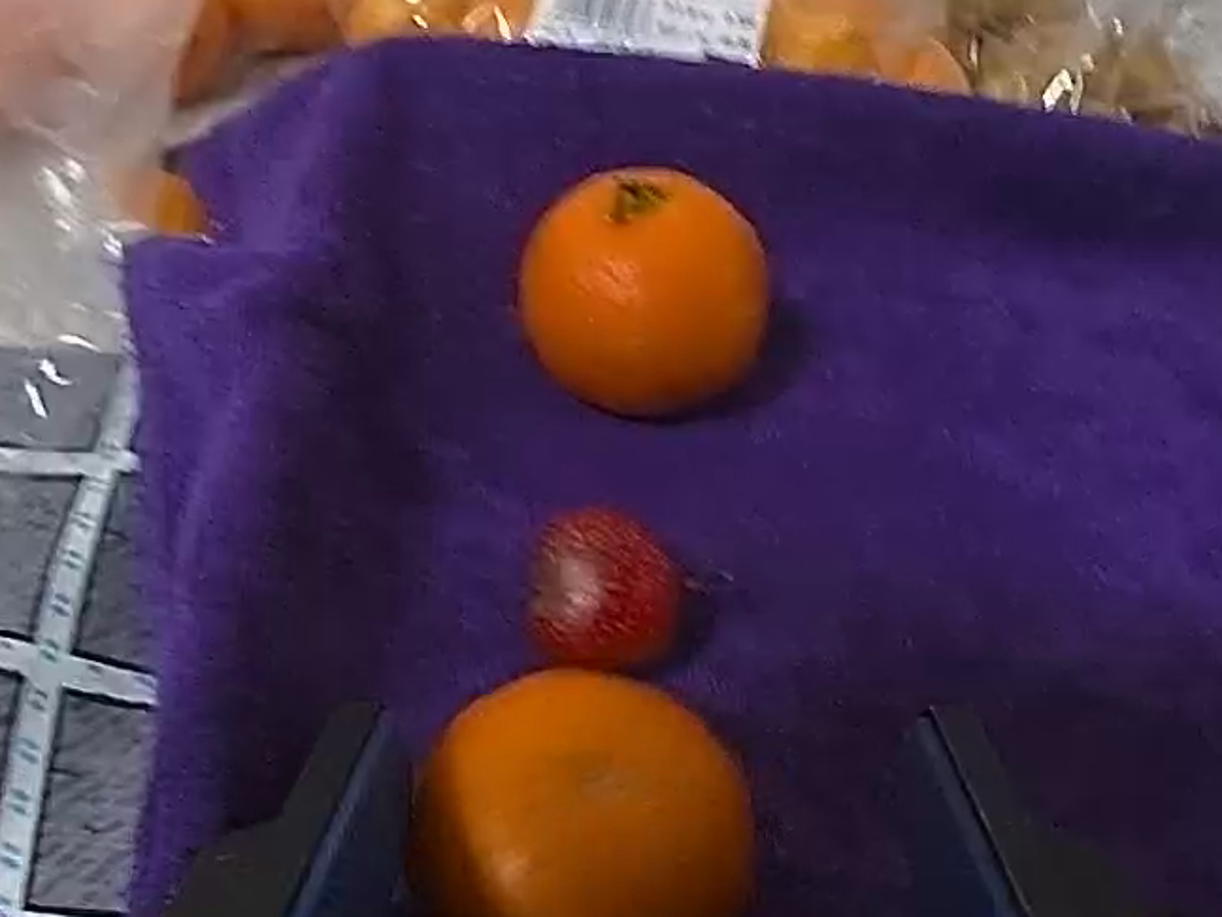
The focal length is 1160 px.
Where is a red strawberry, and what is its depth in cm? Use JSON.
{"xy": [604, 589], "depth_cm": 15.3}
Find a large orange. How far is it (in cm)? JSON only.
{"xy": [585, 834], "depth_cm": 11.7}
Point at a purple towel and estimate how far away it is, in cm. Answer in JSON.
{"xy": [1053, 448], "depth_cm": 21.3}
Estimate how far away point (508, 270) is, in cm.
21.1
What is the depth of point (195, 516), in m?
0.136
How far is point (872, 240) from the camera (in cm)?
24.3
